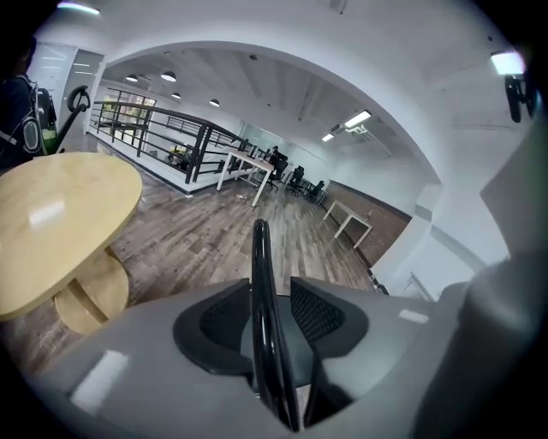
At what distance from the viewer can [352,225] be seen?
3.525 m

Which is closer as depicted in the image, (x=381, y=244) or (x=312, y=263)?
(x=312, y=263)

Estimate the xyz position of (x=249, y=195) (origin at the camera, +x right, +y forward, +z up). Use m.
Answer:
(-0.437, 2.696, 0.426)

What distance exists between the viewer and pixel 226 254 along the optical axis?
1.123 metres

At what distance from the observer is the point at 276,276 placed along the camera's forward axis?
3.834 feet

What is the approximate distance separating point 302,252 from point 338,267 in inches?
27.70

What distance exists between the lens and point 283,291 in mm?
1046

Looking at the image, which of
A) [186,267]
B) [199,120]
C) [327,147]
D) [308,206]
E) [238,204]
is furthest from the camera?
[327,147]

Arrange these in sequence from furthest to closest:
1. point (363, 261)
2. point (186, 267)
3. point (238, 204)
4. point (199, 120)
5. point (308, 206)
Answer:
point (308, 206)
point (363, 261)
point (238, 204)
point (199, 120)
point (186, 267)

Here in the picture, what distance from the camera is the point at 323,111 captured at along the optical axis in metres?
3.785

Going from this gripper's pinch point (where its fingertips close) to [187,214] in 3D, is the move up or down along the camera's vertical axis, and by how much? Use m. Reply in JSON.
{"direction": "up", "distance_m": 0.066}

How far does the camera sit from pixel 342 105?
2.956 m

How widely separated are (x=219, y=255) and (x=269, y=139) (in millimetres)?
5911

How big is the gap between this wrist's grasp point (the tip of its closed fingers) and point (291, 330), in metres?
0.519

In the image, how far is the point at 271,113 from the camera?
4.986 metres

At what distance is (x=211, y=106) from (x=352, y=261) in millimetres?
8147

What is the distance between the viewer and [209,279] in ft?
2.757

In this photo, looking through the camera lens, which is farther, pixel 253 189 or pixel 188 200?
pixel 253 189

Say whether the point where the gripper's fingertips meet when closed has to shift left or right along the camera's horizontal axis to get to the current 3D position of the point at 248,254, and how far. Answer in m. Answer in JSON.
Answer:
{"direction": "left", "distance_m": 0.224}

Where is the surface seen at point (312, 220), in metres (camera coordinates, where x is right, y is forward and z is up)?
(1.144, 3.343, -0.129)

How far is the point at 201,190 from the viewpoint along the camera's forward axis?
74.47 inches

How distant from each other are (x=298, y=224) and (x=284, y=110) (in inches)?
216.15

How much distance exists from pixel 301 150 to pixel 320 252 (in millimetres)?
5111

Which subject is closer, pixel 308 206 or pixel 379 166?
pixel 379 166

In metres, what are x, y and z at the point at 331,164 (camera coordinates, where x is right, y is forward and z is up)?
(3.012, 5.707, 2.534)

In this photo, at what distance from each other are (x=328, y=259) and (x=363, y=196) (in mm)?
2856

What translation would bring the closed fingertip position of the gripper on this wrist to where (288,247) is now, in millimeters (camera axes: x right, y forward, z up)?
(235, 1599, -373)
